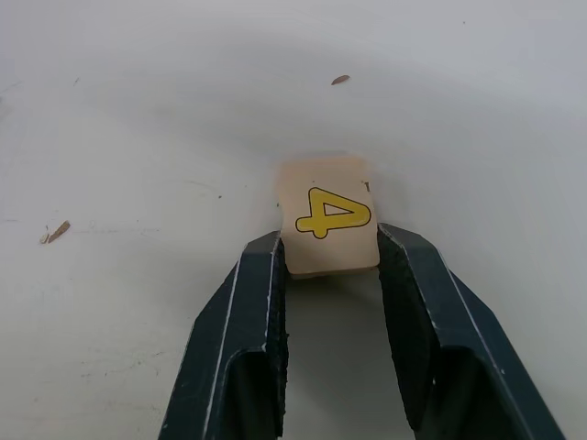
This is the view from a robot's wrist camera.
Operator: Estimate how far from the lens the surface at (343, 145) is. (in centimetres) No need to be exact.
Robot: I'd say 12 centimetres.
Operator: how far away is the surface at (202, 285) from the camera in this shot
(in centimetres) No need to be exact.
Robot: It's 10 centimetres away.
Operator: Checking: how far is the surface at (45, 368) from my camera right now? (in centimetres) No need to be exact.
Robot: Its depth is about 9 centimetres.
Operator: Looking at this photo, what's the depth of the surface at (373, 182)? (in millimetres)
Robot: Maybe 108 millimetres.
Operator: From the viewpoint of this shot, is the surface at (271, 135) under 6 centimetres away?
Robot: No.
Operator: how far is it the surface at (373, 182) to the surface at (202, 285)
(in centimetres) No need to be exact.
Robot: About 6 centimetres apart.
